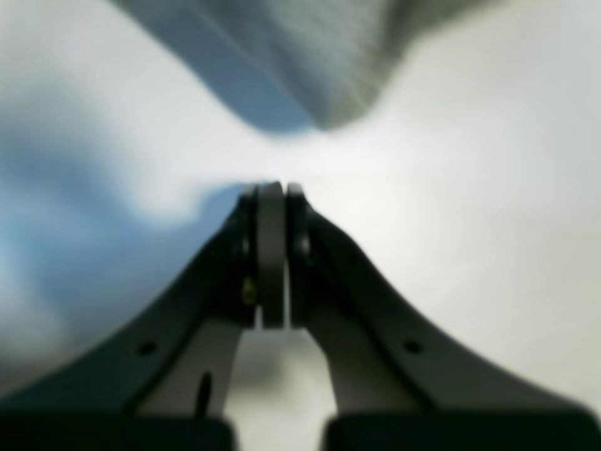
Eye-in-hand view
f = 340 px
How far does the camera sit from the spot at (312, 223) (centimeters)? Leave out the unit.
10
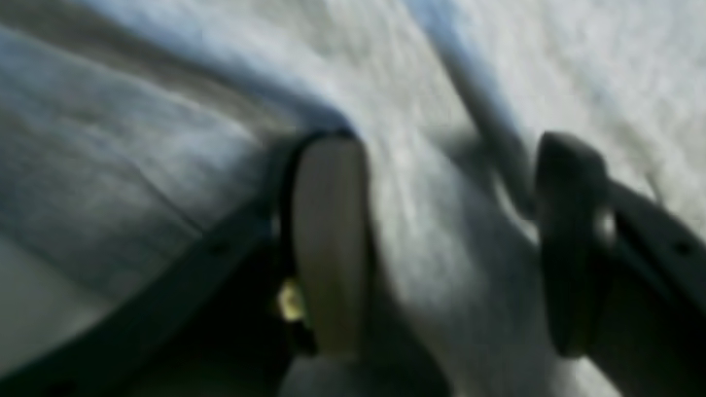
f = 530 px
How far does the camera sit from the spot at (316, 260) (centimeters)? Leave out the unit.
8
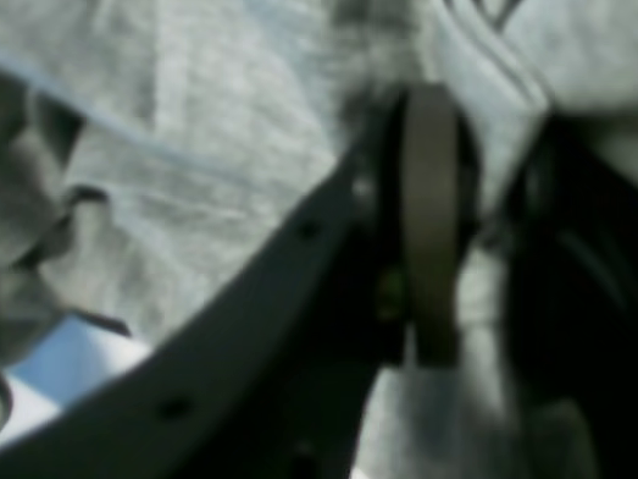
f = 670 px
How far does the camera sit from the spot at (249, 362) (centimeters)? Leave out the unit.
7
